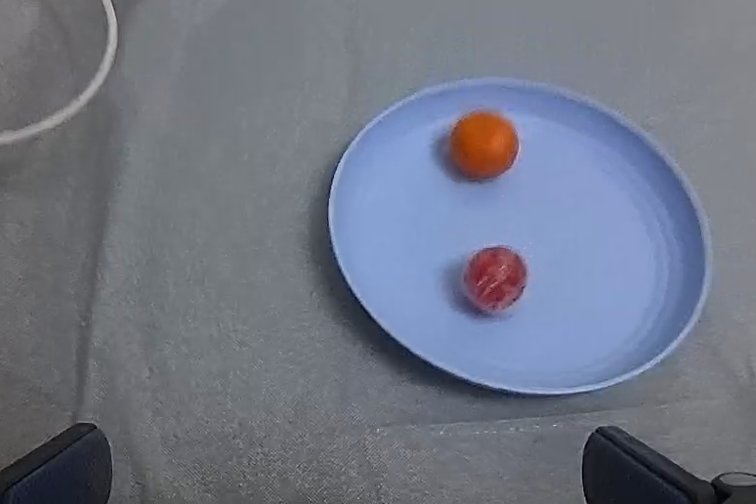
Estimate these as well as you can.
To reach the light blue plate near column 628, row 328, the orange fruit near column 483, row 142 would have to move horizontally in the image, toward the right.
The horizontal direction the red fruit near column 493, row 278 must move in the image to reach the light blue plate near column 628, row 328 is right.
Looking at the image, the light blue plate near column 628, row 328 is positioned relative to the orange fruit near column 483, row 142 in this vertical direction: down.
